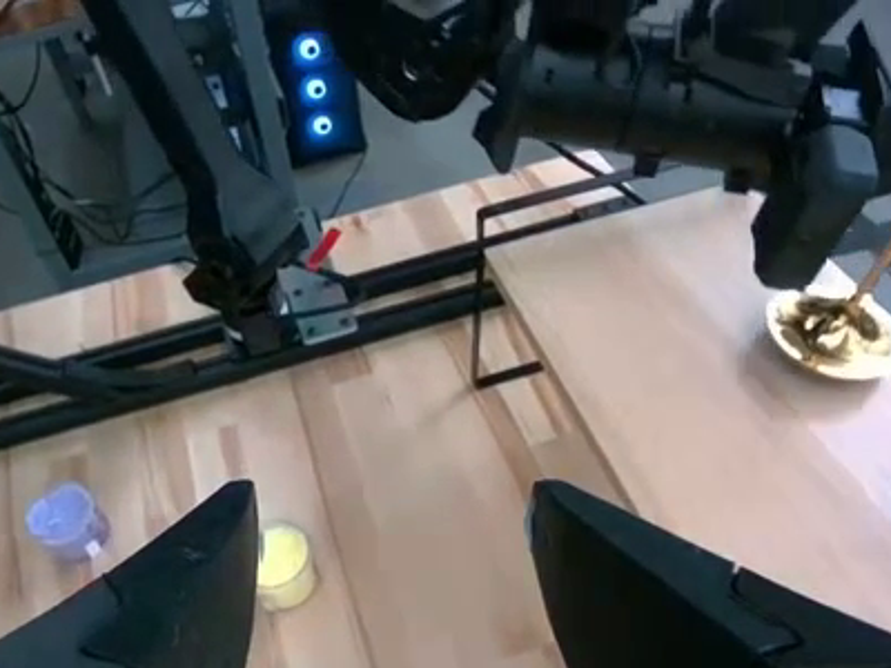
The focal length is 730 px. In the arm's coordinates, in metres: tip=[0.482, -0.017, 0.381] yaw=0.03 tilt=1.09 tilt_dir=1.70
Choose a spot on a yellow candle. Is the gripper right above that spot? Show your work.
Yellow candle: pixel (284, 564)
Where the gripper would land: below the picture
Error right in the picture ~ -0.116 m
Error up in the picture ~ 0.182 m
Picture right, in the arm's axes = (cos(yaw), sin(yaw)) = (cos(0.03), sin(0.03)) = (1.000, 0.030)
Picture up, in the arm's axes = (-sin(yaw), cos(yaw)) = (-0.030, 1.000)
Move = error right * picture right + error up * picture up = -0.116 * (1.000, 0.030) + 0.182 * (-0.030, 1.000) = (-0.121, 0.179) m
Target = tip + move = (0.482, -0.017) + (-0.121, 0.179) = (0.361, 0.162) m
Distance to move = sqrt((-0.121)**2 + 0.179**2) = 0.216 m
Lined up (within 0.02 m)? 0.216 >= 0.02, so no
